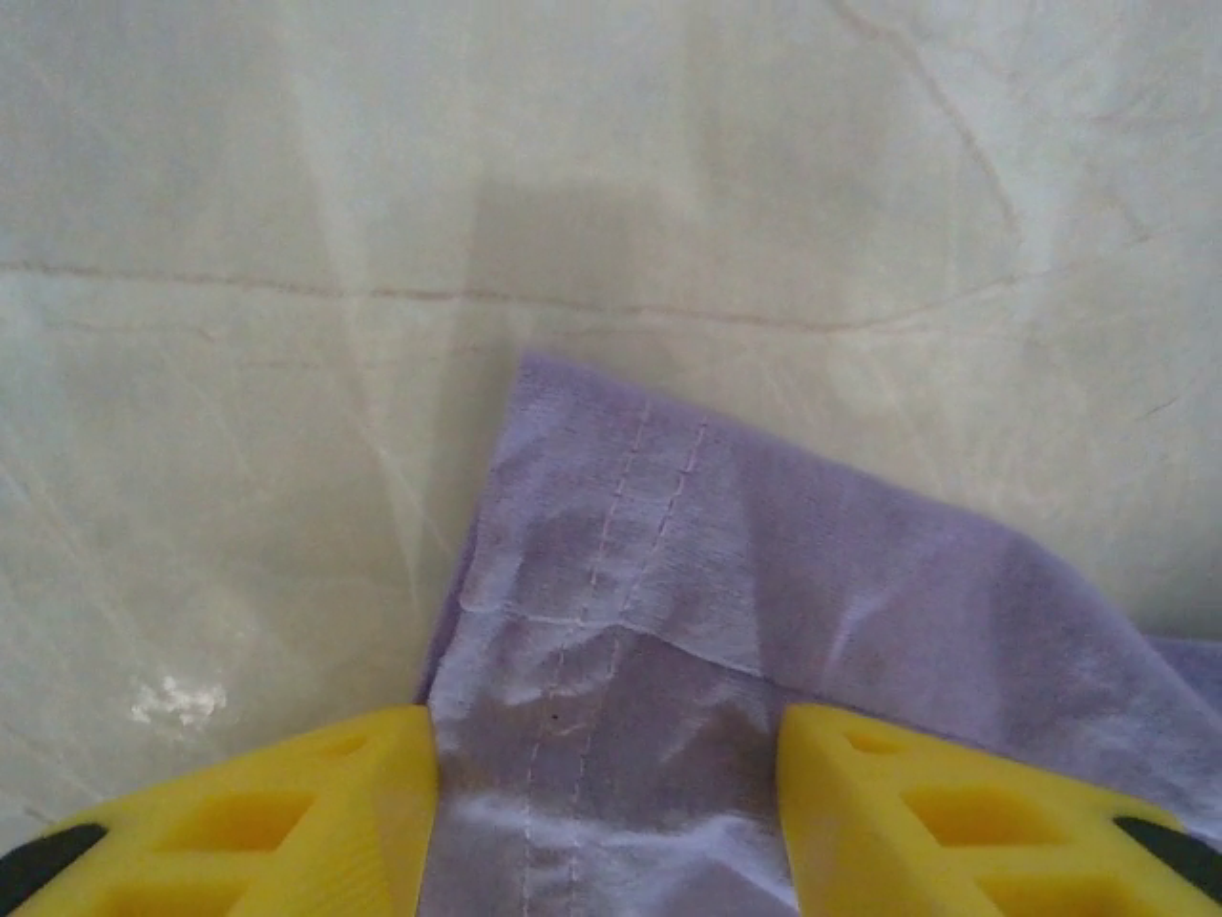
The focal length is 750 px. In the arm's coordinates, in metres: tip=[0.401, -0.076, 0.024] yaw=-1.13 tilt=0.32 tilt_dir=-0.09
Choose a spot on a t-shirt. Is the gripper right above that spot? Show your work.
T-shirt: at (631, 610)
Where the gripper would land: (604, 738)
Offset right in the image ≈ 0.004 m
Offset up in the image ≈ 0.017 m
Image right, in the arm's axes = (cos(yaw), sin(yaw)) = (cos(-1.13), sin(-1.13)) = (0.427, -0.904)
Image up, in the arm's axes = (-sin(yaw), cos(yaw)) = (0.904, 0.427)
Move = offset right · image right + offset up · image up = 0.004 · (0.427, -0.904) + 0.017 · (0.904, 0.427) = (0.017, 0.004) m
New position = tip + move = (0.401, -0.076) + (0.017, 0.004) = (0.418, -0.072) m
Distance to move = √(0.017² + 0.004²) = 0.017 m
Lined up (within 0.02 m)? 0.017 < 0.02, so yes
